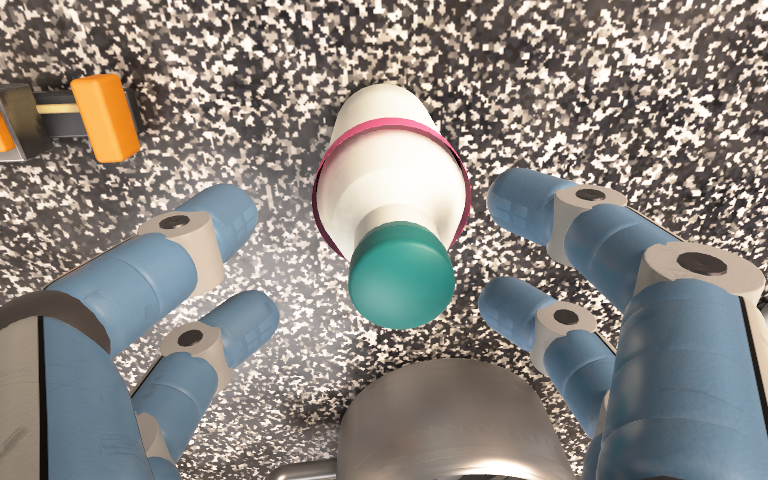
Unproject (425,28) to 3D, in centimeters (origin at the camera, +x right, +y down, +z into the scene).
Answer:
(2.3, -11.9, 24.6)

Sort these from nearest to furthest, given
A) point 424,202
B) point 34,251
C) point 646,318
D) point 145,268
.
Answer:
1. point 646,318
2. point 145,268
3. point 424,202
4. point 34,251

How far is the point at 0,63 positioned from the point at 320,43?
0.182m

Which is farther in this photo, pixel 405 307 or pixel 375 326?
pixel 375 326

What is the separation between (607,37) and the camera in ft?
0.823

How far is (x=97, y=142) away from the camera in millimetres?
235

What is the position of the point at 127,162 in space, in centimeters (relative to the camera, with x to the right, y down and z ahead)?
(-16.3, -4.9, 27.6)

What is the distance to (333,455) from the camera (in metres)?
0.415

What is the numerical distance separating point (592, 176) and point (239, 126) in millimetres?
231

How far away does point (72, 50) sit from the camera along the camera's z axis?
0.245 m

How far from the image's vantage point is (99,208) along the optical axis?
0.290 m

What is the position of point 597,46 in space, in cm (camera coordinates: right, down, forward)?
(12.4, -11.3, 25.3)

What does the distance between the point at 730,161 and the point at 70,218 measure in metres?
0.442

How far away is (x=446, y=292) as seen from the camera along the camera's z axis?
12.0 centimetres

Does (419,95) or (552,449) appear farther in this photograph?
(552,449)

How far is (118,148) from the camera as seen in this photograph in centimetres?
23.8

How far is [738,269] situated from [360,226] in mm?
93

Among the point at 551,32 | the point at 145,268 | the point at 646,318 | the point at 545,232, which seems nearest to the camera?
the point at 646,318

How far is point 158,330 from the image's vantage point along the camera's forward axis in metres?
0.339

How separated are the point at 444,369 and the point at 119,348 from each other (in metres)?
0.292

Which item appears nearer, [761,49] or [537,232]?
[537,232]

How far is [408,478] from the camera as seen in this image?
0.914 feet

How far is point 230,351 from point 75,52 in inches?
8.83
